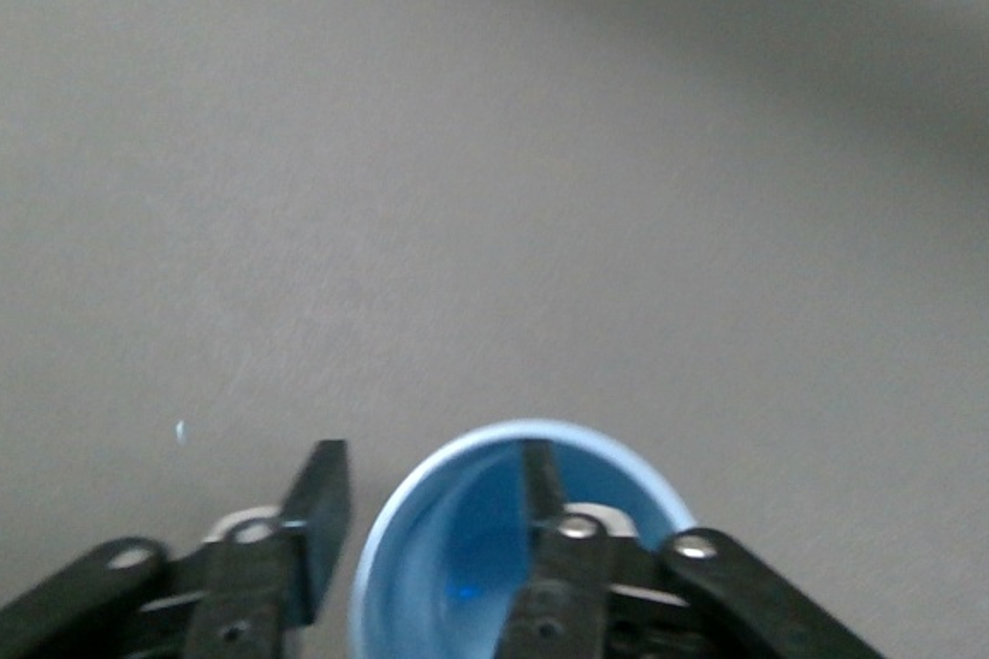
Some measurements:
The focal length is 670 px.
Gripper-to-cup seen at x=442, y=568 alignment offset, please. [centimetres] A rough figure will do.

0 cm right and 3 cm down

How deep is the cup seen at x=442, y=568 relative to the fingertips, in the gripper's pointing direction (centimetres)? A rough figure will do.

2 cm

